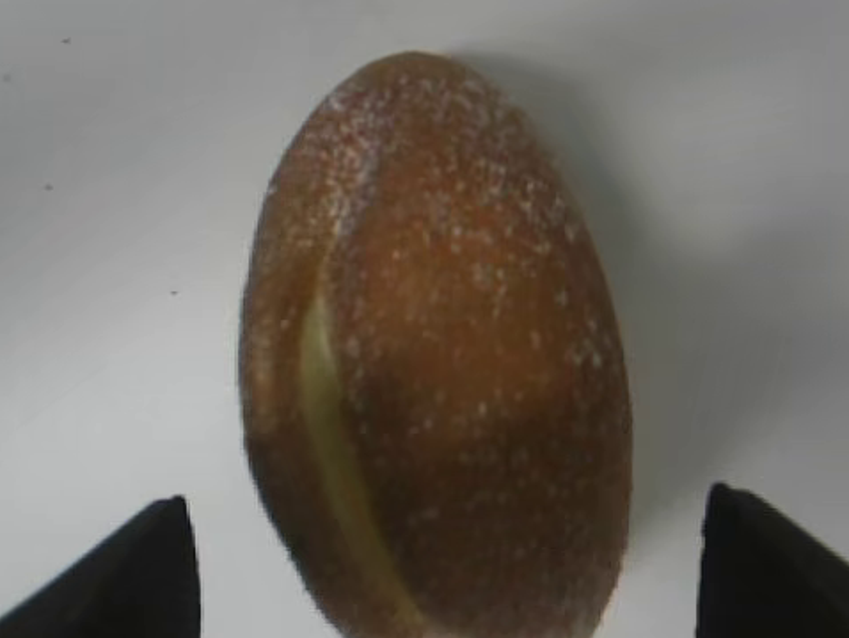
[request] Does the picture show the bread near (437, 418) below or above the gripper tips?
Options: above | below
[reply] above
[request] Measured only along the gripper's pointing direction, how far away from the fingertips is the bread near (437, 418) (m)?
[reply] 0.012 m
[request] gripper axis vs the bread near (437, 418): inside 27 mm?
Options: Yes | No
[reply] Yes
